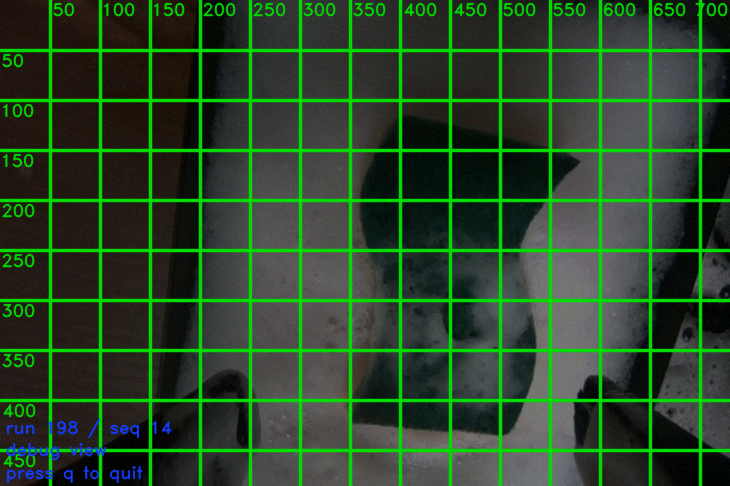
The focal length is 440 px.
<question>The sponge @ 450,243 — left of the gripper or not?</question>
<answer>no</answer>
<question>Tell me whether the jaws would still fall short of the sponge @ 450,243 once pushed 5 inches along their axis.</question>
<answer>no</answer>
